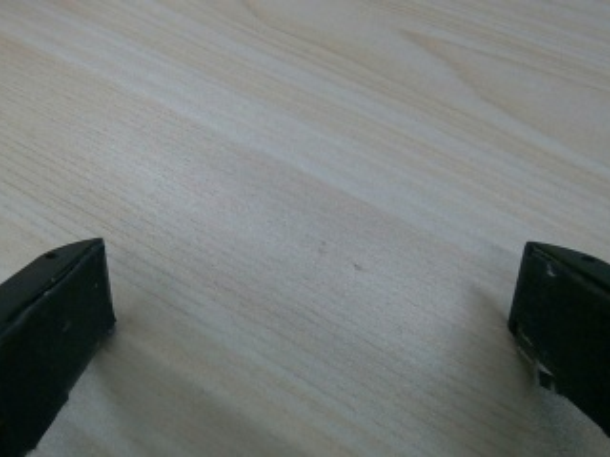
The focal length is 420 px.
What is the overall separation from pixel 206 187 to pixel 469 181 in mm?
79

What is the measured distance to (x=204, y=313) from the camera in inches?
4.15

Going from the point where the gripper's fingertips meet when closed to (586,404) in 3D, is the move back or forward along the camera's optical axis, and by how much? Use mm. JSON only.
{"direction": "back", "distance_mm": 39}

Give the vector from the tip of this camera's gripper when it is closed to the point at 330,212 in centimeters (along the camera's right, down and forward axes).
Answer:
(0.7, -1.1, 0.8)

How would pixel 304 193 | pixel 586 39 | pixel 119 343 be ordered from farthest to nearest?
pixel 586 39, pixel 304 193, pixel 119 343

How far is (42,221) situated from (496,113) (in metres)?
0.146

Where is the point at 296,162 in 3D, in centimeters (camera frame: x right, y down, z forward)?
(-0.3, -2.0, 12.7)

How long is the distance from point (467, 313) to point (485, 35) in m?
0.108

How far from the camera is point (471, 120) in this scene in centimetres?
13.9

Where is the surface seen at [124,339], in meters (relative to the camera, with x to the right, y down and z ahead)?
(-0.045, 0.028, 0.101)

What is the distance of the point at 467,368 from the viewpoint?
0.104 metres

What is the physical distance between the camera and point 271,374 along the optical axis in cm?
10.0

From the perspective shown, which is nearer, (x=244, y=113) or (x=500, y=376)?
(x=500, y=376)

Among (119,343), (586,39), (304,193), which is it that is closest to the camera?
(119,343)

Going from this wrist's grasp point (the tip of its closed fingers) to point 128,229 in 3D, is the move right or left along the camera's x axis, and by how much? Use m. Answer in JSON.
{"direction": "left", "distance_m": 0.050}

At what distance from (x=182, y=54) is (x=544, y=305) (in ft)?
0.439

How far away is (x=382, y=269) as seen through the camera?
114 millimetres

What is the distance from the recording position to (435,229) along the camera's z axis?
121 millimetres

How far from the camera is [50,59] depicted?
0.461 ft

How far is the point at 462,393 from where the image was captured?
0.333ft

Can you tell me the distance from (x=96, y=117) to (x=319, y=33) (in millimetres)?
85

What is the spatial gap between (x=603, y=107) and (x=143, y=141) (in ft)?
0.498

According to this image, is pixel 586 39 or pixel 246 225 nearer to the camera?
pixel 246 225

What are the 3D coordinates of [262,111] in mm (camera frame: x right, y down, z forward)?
(-14, -39, 136)

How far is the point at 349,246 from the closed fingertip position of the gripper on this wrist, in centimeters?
1.3

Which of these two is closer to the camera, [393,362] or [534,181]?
[393,362]

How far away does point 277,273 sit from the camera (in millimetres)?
111
